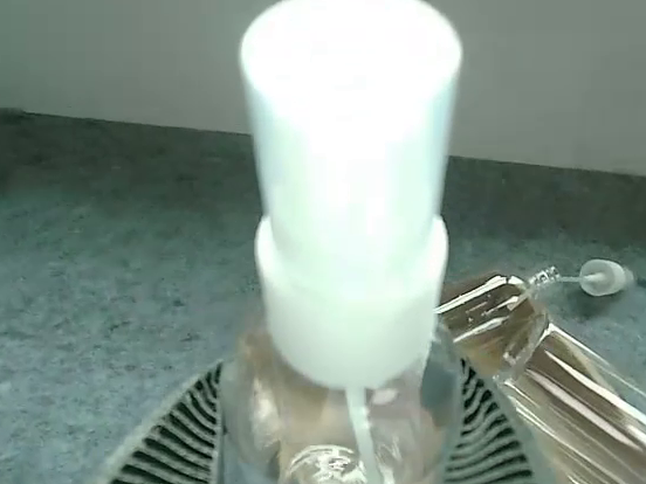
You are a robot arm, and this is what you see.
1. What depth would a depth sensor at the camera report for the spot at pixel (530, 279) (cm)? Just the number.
34.9
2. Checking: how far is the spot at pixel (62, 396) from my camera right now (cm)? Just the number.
26.9
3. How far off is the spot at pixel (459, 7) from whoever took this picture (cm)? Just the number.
36.5
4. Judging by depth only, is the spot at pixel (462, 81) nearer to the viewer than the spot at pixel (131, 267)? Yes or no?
No
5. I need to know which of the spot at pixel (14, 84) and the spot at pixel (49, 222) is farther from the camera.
spot at pixel (14, 84)
